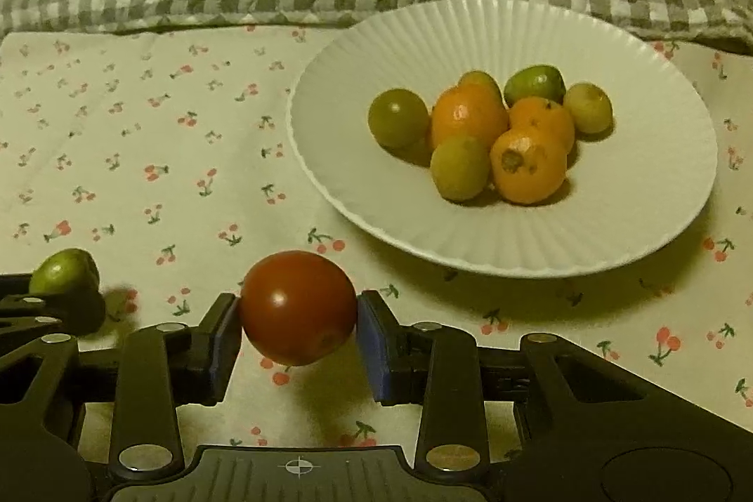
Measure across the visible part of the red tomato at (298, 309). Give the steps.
True span: about 3.1 cm
Opposite edges: (271, 255), (322, 357)
Span in the image = sqrt((322 - 271)^2 + (357 - 255)^2) = 114 px
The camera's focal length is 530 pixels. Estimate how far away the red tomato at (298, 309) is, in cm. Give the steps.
Distance from the camera = focal length * true span / span in the image = 530 * 3.1 / 114 = 14.4 cm
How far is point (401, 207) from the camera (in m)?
0.208
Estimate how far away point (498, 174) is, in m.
0.213
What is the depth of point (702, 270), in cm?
18.3
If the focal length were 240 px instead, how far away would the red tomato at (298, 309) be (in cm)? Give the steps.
Distance from the camera = focal length * true span / span in the image = 240 * 3.1 / 114 = 6.5 cm
